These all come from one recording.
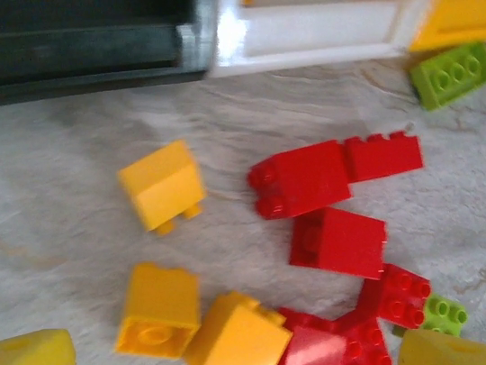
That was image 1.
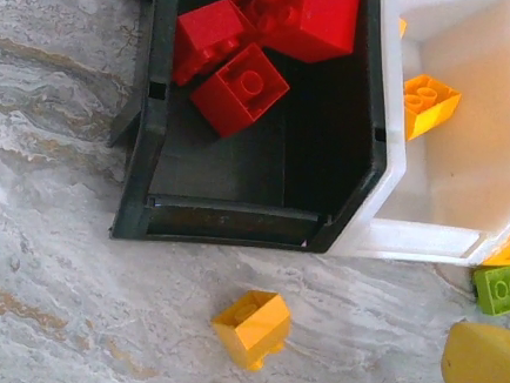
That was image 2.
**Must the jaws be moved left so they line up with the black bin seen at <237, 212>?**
No.

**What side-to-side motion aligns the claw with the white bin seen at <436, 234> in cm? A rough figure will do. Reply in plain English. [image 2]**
About 13 centimetres right.

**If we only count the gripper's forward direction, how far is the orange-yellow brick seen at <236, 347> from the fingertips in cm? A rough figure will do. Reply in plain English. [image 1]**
5 centimetres or so.

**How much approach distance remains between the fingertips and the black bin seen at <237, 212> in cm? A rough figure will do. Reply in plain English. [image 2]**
I'd say 13 centimetres.

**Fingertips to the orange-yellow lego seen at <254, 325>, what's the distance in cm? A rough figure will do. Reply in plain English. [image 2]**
My estimate: 15 centimetres.

